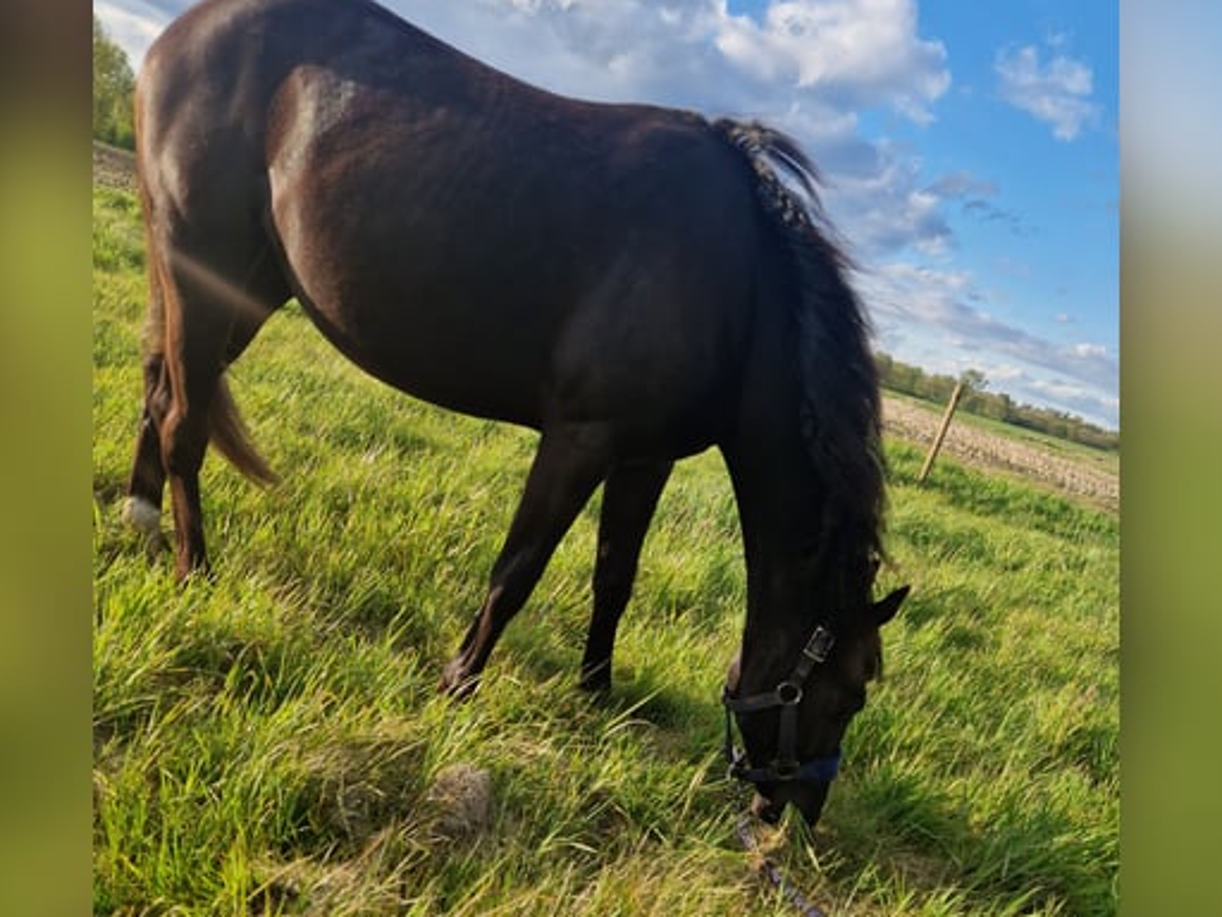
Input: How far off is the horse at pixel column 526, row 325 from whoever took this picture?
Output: Maybe 236.0cm.
